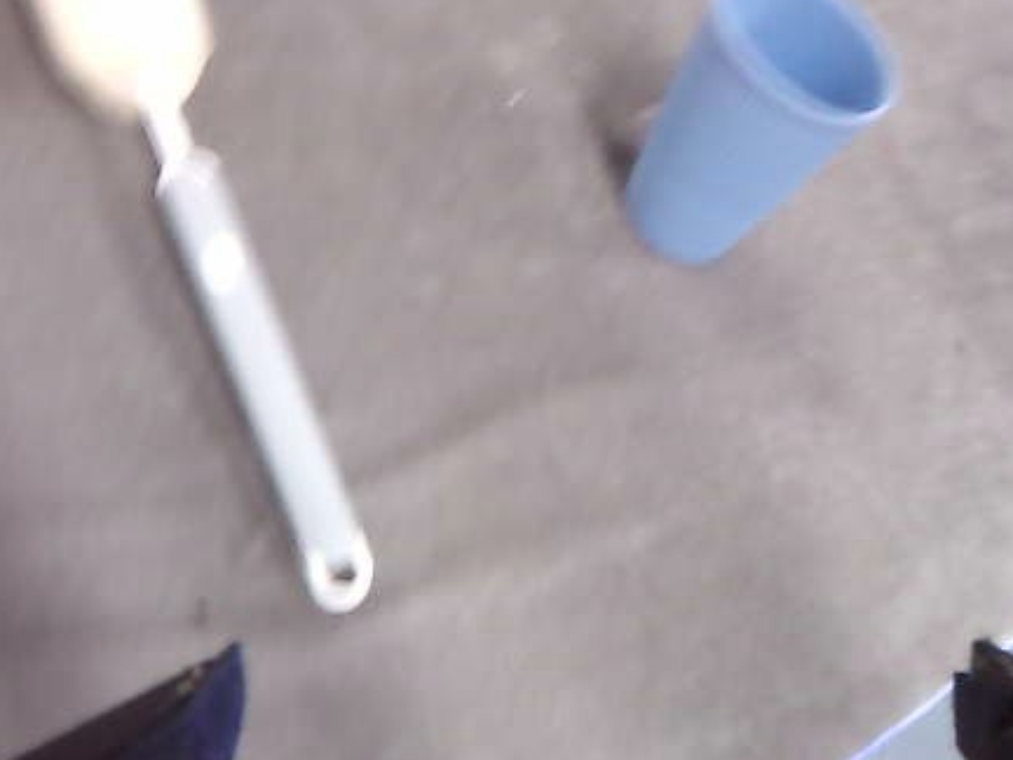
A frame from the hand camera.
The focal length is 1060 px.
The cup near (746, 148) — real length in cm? 12.0 cm
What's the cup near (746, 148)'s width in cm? 6.9 cm
